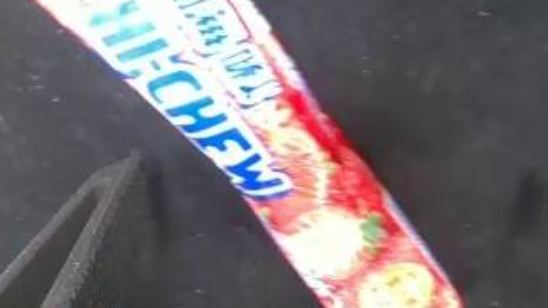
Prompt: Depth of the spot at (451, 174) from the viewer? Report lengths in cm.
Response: About 13.2 cm.

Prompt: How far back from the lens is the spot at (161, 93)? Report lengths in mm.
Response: About 106 mm.

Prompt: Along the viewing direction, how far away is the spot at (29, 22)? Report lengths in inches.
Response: About 4.6 in.

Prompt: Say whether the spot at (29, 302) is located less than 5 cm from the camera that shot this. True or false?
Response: False.

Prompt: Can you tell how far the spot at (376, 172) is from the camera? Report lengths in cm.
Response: About 13.2 cm.

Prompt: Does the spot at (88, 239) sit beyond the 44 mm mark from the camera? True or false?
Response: True.

